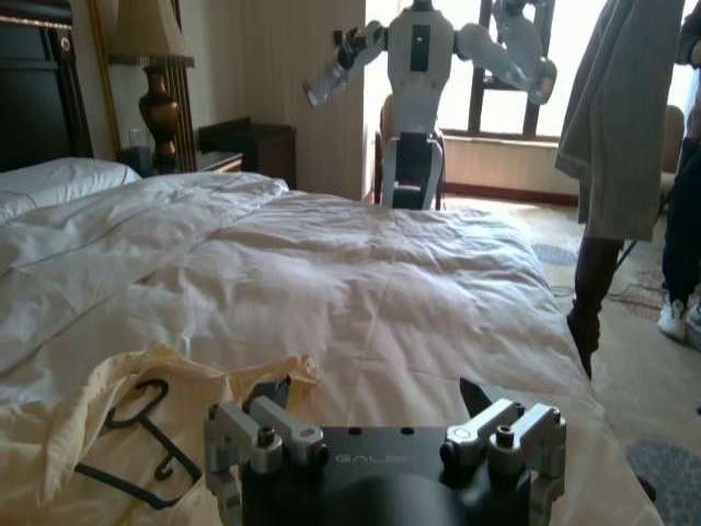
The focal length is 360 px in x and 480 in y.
Depth estimate for point (15, 104), please. (Unit: feet) Tell me briefly.
Point (15, 104) appears at a camera distance of 5.1 feet.
Depth-wise, which is further back, point (62, 114) or point (197, 63)? Answer in a sentence.
In terms of distance to the camera, between point (62, 114) and point (197, 63) the larger belongs to point (197, 63).
distance from camera to point (330, 141)? (Unit: feet) Answer in a sentence.
From where the picture was taken, point (330, 141) is about 10.9 feet away.
the depth at point (506, 319)? (Unit: feet) Tell me briefly.
The camera sees point (506, 319) at a depth of 2.6 feet.
